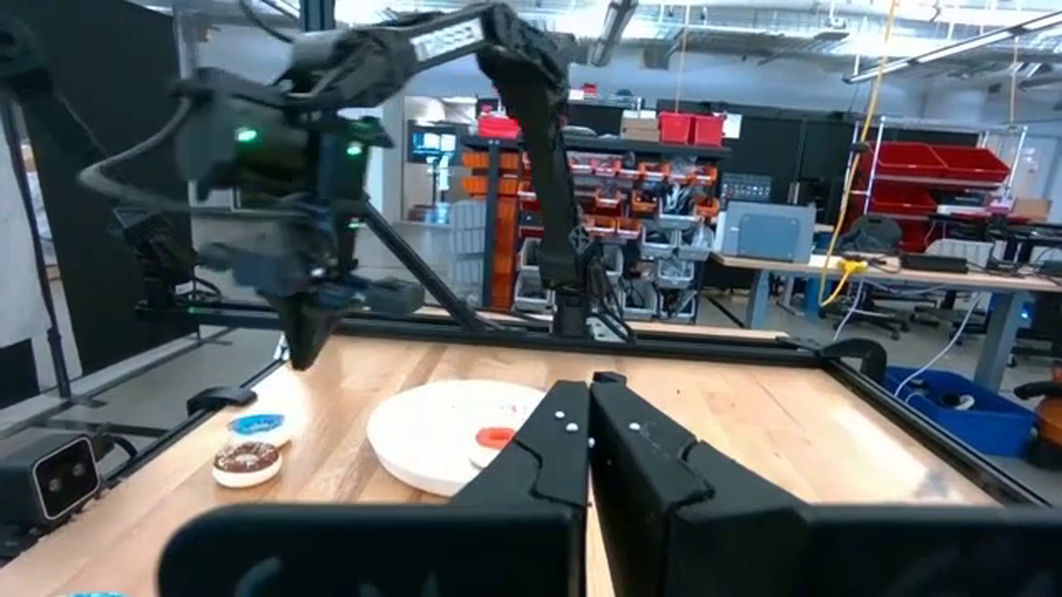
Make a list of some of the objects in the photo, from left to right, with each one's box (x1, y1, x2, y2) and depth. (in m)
1. wooden workbench: [0, 337, 991, 597]; 0.569 m
2. toy donut: [212, 441, 282, 488]; 0.419 m
3. toy donut: [227, 413, 290, 448]; 0.477 m
4. white round plate: [367, 380, 544, 498]; 0.487 m
5. metal storage rack: [461, 136, 730, 323]; 2.410 m
6. red plastic bin: [659, 113, 694, 144]; 2.376 m
7. red plastic bin: [692, 114, 725, 146]; 2.375 m
8. wooden workbench: [712, 254, 1062, 391]; 2.513 m
9. gray metal box: [717, 202, 815, 264]; 2.295 m
10. metal storage rack: [851, 116, 1027, 214]; 4.392 m
11. red plastic bin: [861, 143, 948, 177]; 3.428 m
12. blue plastic bin: [884, 366, 1037, 458]; 2.285 m
13. red plastic bin: [933, 146, 1011, 182]; 3.393 m

